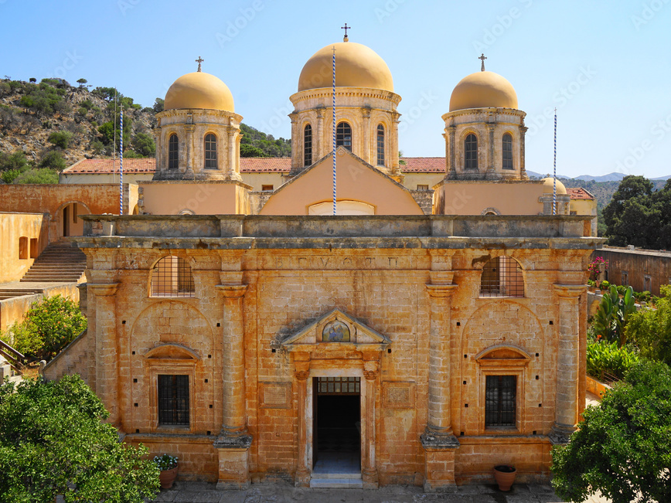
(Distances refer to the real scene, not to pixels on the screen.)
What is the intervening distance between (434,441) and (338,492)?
2601mm

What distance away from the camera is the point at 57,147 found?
5778 centimetres

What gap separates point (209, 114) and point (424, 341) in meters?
15.3

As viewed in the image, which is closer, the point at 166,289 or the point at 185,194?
the point at 166,289

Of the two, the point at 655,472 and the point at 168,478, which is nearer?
the point at 655,472

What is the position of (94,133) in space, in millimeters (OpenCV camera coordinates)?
(-30087, -14786, 63643)

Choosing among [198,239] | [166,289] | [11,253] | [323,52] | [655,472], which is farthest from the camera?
[11,253]

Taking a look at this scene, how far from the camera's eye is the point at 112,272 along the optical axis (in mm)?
12677

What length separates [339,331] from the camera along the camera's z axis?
493 inches

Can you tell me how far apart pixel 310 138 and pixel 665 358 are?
15.2 metres

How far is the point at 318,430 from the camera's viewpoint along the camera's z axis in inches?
603

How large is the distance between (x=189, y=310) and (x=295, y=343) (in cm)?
287

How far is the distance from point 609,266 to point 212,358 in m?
30.8

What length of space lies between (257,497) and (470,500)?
502 centimetres

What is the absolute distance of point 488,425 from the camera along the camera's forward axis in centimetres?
1292

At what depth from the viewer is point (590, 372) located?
20.1m

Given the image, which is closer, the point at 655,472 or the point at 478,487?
the point at 655,472

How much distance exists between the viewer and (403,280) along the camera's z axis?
12675 mm

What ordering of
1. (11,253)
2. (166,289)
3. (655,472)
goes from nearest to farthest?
(655,472) < (166,289) < (11,253)

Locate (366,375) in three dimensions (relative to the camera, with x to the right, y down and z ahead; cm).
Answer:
(78, 309, 1259)

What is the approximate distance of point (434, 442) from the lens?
482 inches

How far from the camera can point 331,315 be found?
12.4 meters

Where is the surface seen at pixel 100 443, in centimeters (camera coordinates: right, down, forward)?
(-440, 359, 953)
